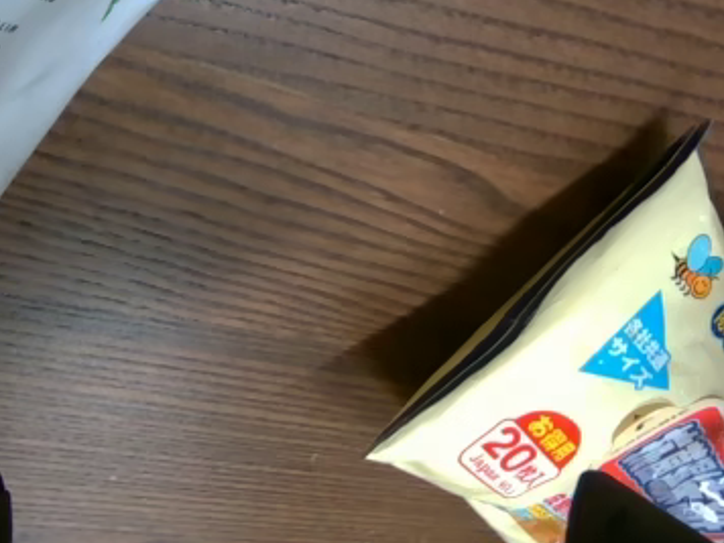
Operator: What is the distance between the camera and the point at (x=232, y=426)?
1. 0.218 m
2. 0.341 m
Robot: 1
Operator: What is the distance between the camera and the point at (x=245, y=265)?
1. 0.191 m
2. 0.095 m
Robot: 1
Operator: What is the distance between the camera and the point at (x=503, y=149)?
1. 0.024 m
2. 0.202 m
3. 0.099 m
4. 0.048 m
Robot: 2
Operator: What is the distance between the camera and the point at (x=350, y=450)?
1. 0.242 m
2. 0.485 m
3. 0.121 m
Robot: 1
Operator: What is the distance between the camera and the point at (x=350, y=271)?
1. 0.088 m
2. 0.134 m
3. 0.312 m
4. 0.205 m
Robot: 4
